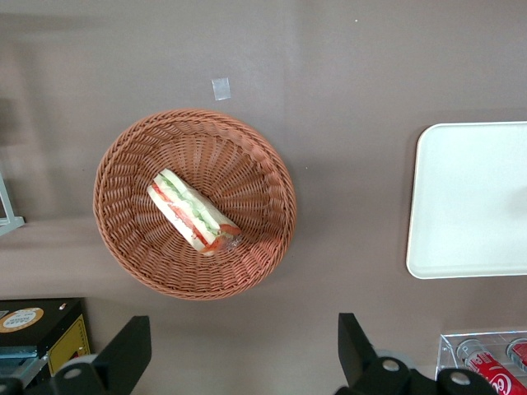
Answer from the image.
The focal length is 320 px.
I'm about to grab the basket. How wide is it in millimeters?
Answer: 295
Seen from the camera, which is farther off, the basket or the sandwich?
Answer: basket
